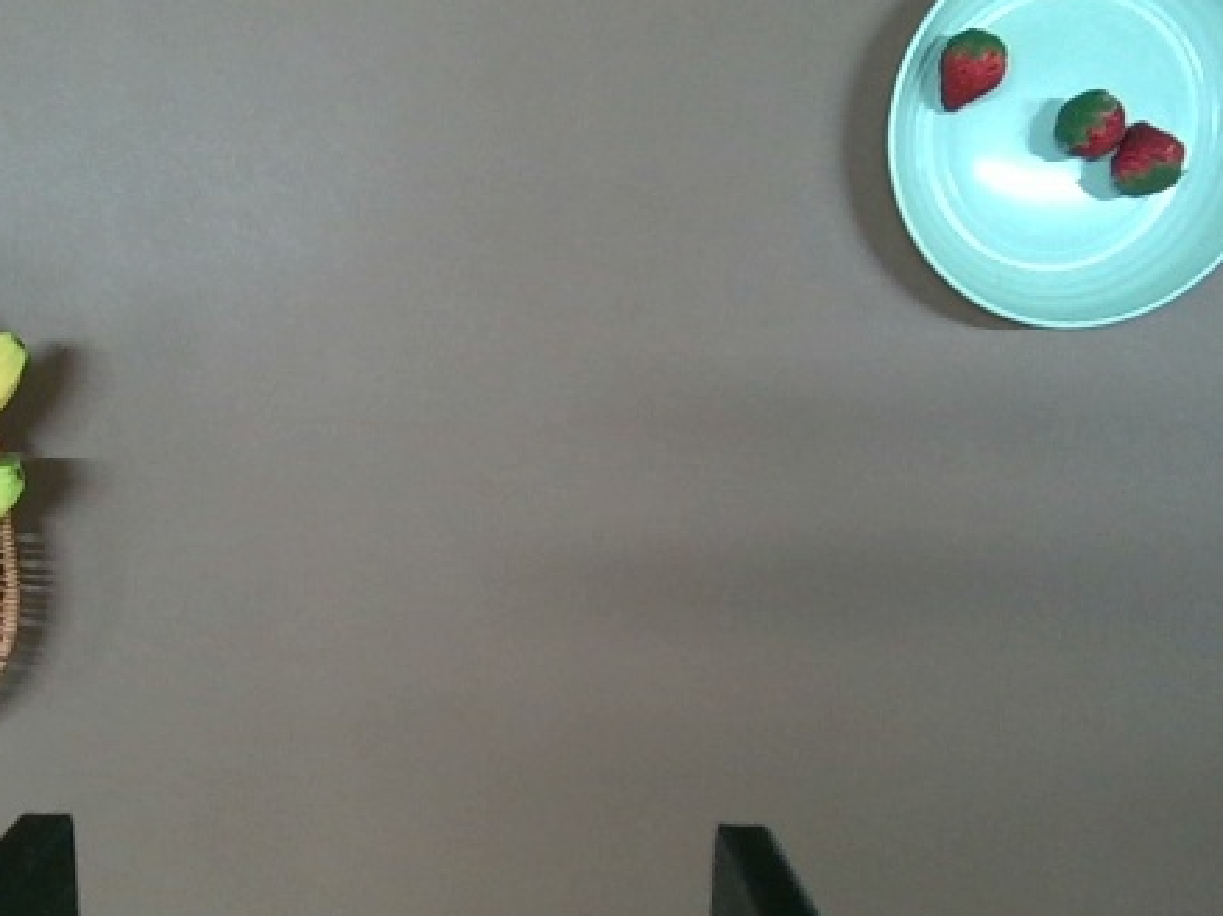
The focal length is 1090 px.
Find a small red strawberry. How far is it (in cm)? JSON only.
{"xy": [973, 60], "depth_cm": 52.2}
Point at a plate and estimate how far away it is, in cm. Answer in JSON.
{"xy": [1129, 4], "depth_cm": 54.0}
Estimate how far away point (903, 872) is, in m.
0.63
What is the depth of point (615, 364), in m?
0.58
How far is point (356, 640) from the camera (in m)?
0.61
